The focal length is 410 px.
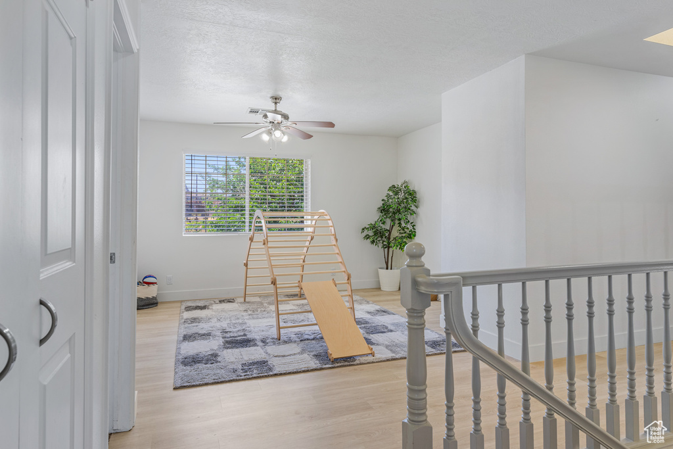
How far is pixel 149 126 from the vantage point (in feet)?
18.7

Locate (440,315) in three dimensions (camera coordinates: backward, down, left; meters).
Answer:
(-4.80, 1.05, -1.20)

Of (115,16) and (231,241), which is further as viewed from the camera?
(231,241)

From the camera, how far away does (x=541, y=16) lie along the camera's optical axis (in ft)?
9.06

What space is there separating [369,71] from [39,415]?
357 cm

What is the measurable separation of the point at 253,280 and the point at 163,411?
3.75m

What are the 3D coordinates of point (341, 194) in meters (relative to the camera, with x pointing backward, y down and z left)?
(-6.67, -0.48, -0.08)

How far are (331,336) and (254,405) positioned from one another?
112cm

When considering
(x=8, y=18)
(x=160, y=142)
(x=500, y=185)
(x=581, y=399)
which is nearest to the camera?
(x=8, y=18)

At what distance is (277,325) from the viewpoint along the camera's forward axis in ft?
12.9

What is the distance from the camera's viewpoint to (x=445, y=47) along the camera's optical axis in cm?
326

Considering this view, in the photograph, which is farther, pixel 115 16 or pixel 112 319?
pixel 112 319

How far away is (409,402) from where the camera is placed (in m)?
1.50

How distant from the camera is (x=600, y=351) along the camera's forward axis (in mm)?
3633

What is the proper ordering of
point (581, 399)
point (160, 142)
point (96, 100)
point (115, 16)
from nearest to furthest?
point (96, 100) → point (115, 16) → point (581, 399) → point (160, 142)

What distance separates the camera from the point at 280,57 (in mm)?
3447

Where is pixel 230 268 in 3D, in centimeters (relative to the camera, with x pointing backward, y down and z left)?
(-614, 65, 157)

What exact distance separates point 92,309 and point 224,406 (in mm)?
1541

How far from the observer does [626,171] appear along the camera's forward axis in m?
3.78

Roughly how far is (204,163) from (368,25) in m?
3.85

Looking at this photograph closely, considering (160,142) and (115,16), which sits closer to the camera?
(115,16)

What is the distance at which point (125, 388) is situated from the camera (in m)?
2.21

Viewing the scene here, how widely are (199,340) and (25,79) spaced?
3.52m
